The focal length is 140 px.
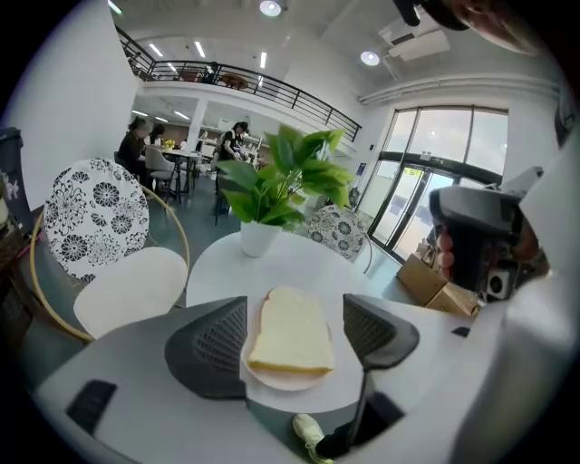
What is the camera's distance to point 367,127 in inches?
149.24

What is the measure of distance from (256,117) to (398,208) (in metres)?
5.07

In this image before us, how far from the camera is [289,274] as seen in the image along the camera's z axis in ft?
1.02

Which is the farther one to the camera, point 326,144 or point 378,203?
point 378,203

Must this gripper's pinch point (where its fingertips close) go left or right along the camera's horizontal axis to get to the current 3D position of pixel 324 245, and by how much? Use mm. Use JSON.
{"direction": "right", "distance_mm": 234}

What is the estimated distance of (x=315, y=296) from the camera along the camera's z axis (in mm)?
272

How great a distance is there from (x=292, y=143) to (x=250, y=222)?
0.16 m

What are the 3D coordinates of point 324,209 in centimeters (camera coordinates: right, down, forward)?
(24.5, -15.6, 97.9)

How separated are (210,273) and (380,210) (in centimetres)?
427.5

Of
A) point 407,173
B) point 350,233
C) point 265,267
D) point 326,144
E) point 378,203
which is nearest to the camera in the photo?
point 326,144

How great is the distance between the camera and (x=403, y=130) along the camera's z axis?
9.267 feet

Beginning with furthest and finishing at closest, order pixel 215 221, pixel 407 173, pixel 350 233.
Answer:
1. pixel 407 173
2. pixel 215 221
3. pixel 350 233

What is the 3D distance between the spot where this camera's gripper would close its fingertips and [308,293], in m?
0.19

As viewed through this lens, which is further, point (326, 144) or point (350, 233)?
point (350, 233)

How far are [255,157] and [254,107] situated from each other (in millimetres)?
1497

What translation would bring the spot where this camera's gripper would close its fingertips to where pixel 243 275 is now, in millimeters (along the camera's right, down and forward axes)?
(-104, 35, 147)

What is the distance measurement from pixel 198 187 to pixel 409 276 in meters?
4.92

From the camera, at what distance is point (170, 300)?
28.5cm

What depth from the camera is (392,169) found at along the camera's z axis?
127.65 inches

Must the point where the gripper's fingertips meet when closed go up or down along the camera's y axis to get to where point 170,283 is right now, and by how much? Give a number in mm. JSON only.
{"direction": "down", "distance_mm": 108}

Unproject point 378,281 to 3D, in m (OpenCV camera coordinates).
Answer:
(1.447, 0.842, 1.981)

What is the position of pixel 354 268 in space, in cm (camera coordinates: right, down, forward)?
(22.5, 13.4, 45.1)

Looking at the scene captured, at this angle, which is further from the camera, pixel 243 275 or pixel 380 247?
pixel 380 247

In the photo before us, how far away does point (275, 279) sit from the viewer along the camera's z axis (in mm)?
279

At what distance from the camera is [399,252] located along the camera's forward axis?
9.457ft

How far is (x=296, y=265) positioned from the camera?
353 mm

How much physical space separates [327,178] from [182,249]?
1.43 m
